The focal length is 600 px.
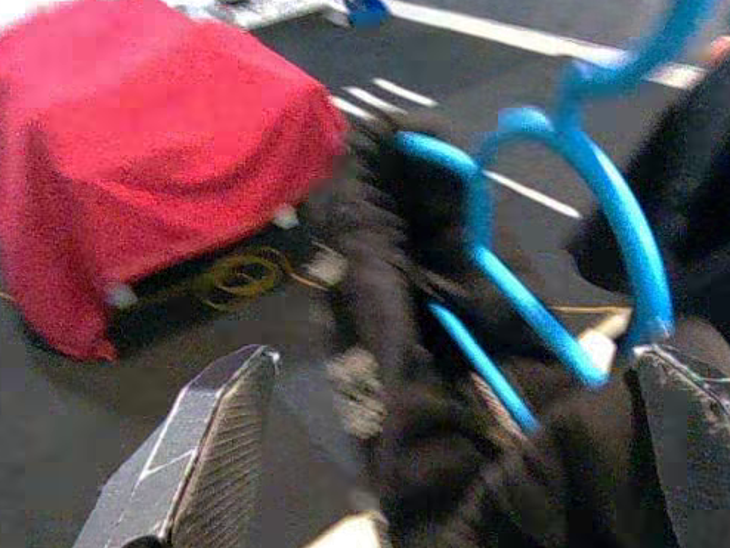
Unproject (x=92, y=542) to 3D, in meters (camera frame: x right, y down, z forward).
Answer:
(-0.030, 0.030, 0.068)

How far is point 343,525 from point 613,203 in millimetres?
887

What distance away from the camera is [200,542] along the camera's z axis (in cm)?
7.4

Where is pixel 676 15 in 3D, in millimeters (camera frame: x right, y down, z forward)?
(57, -47, 108)

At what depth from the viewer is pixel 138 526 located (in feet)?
0.22

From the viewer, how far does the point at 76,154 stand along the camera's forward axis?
1.07 meters

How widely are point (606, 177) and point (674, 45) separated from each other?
3.1cm

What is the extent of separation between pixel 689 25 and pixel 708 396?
0.224ft

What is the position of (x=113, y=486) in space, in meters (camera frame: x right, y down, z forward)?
(-0.031, 0.026, 0.076)

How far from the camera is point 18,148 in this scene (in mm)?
1119

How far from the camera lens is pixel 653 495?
0.10m

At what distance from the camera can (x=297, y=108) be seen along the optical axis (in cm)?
114.4

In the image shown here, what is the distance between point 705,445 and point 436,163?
0.14 metres

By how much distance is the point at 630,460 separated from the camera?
0.340ft

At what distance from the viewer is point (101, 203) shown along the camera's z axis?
106.9 centimetres

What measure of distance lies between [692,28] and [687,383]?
0.07 meters

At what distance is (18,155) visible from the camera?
3.675ft
